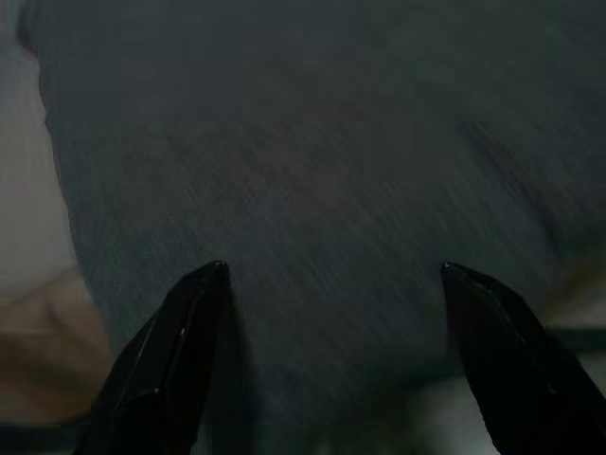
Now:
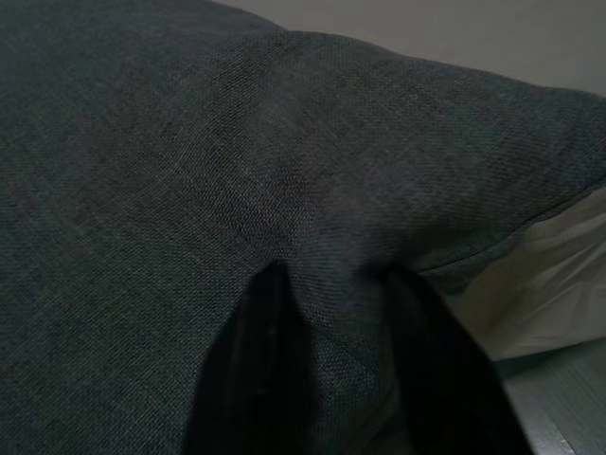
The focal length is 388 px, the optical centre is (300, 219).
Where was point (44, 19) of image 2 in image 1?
out of view
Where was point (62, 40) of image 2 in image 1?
out of view
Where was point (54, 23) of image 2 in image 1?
out of view
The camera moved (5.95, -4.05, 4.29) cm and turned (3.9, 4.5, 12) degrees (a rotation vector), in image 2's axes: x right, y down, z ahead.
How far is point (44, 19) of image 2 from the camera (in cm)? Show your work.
In image 1: out of view, so can't triangulate
Estimated depth ≈ 15.7 cm
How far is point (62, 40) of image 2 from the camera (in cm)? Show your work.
In image 1: out of view, so can't triangulate
Estimated depth ≈ 14.9 cm
